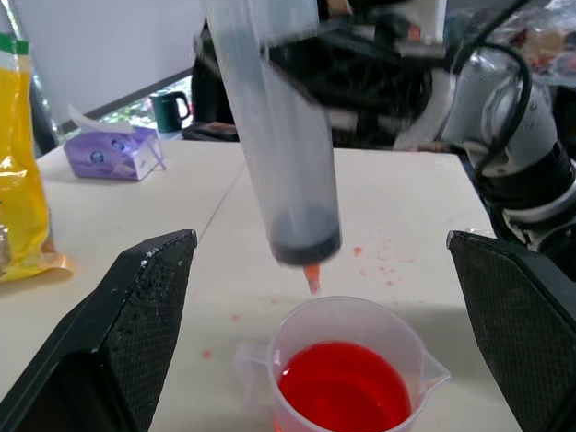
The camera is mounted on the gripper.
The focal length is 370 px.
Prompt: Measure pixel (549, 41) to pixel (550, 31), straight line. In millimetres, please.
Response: around 30 millimetres

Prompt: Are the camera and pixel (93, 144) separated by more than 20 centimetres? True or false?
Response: true

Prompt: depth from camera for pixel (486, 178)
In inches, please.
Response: around 10.9 inches

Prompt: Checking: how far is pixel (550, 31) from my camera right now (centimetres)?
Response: around 116.1 centimetres

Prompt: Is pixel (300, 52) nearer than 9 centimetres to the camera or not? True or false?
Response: false

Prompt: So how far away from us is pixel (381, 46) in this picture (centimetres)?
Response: around 15.2 centimetres

